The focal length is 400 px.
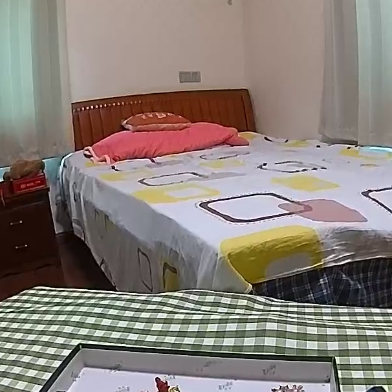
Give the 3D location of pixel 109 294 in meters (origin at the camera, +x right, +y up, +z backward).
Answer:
(-0.173, -0.188, -0.752)

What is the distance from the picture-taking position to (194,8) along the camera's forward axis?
2876 millimetres

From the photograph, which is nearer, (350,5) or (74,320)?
(74,320)

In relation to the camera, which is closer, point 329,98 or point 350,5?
point 350,5

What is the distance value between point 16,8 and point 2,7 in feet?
0.319

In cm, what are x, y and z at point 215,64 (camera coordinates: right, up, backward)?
(14.3, 105.8, -303.8)

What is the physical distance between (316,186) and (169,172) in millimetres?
637

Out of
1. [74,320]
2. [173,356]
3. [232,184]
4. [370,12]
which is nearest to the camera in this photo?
[173,356]

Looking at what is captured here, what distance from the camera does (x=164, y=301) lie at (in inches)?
25.98

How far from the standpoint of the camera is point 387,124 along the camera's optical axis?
73.58 inches

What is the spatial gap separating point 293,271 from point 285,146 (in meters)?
1.686

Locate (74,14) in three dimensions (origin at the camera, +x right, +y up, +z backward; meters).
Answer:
(-0.839, 1.312, -2.488)

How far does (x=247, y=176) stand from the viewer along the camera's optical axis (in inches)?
54.19

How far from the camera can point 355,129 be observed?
210.7cm

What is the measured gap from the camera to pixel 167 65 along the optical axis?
2.878m

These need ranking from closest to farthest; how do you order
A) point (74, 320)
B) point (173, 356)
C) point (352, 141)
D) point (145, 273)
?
1. point (173, 356)
2. point (74, 320)
3. point (145, 273)
4. point (352, 141)

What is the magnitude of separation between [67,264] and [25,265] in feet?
0.871

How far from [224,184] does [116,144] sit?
1256 mm

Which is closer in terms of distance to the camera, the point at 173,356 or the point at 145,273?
the point at 173,356

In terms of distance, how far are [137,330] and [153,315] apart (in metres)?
0.045

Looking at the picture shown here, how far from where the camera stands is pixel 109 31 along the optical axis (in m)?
2.633

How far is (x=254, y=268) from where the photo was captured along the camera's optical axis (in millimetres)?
721

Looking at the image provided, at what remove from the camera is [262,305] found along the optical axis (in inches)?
25.55
